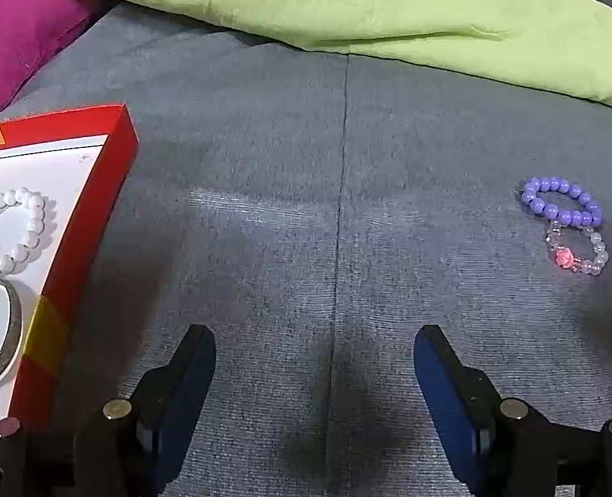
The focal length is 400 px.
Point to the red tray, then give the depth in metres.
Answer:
(81, 240), 0.162 metres

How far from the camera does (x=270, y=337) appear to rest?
6.38 inches

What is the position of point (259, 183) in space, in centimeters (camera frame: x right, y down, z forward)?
(-2.6, -3.7, 22.2)

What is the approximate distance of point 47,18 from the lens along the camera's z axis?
30.3cm

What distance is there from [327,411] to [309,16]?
1.053 feet

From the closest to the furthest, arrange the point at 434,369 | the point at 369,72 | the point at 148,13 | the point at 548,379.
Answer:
1. the point at 434,369
2. the point at 548,379
3. the point at 369,72
4. the point at 148,13

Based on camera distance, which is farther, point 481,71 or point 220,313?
point 481,71

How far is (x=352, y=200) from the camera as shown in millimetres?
216

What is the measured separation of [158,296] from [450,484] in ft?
0.48

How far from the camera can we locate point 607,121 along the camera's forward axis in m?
0.31

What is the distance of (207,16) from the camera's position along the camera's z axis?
1.064 feet

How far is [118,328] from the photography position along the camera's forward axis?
0.518ft

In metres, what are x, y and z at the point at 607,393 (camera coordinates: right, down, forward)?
(0.145, 0.072, 0.139)

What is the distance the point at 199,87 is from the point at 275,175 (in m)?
0.12

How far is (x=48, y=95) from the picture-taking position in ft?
0.88

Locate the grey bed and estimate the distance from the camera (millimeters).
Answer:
[312, 176], 228 millimeters

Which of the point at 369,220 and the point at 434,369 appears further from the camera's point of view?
the point at 369,220

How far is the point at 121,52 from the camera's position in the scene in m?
0.33

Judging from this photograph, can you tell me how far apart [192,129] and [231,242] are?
105 millimetres
